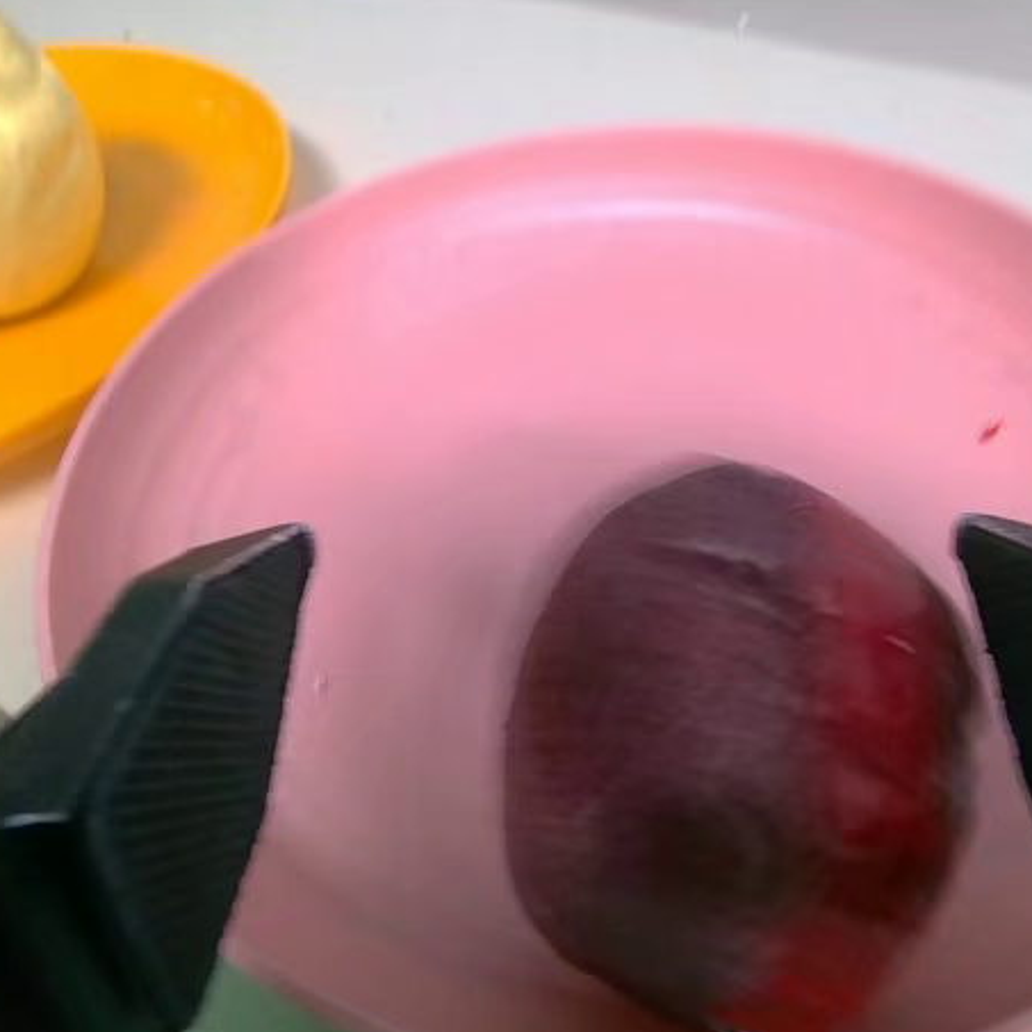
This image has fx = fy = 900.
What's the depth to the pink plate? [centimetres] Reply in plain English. It's about 19.8 cm away.
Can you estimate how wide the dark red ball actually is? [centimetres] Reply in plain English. My estimate is 5.4 cm.
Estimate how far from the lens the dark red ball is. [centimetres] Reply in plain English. I'd say 8.7 cm.
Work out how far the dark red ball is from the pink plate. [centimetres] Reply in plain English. Just about 13.7 cm.
